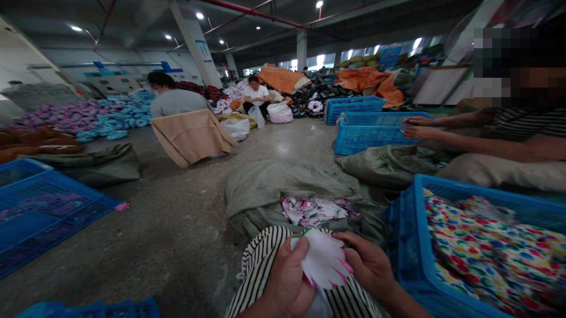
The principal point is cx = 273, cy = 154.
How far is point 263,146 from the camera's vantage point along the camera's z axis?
1.72 metres

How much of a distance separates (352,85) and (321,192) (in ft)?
10.12

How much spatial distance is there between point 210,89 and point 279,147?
372.8cm

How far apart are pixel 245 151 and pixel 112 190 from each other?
1246mm

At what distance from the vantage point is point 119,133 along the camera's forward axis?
239.9 centimetres

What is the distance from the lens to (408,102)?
245.9 centimetres

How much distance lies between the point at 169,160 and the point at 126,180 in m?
0.42

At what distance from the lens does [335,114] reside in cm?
202.6

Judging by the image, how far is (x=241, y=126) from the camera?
1.83 metres

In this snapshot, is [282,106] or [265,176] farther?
[282,106]

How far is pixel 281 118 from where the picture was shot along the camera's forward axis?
229.0 cm

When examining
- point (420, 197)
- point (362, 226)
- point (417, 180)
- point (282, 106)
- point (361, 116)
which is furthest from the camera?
point (282, 106)

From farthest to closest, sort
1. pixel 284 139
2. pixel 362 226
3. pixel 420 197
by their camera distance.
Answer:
pixel 284 139, pixel 362 226, pixel 420 197

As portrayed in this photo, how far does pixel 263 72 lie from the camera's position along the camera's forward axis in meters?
2.99

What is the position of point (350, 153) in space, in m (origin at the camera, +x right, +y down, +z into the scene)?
(0.778, -0.018, 1.368)

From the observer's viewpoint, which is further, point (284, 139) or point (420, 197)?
point (284, 139)

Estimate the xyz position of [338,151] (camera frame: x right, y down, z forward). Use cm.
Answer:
(66.9, -4.4, 139.3)

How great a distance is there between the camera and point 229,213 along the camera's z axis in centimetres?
67.6

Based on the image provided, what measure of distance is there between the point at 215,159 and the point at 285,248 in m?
1.41

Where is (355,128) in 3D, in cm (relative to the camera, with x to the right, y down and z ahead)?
(69.5, -30.2, 115.3)

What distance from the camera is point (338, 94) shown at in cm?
270.5

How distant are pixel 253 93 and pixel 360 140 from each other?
6.357 feet

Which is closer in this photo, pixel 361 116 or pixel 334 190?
pixel 334 190
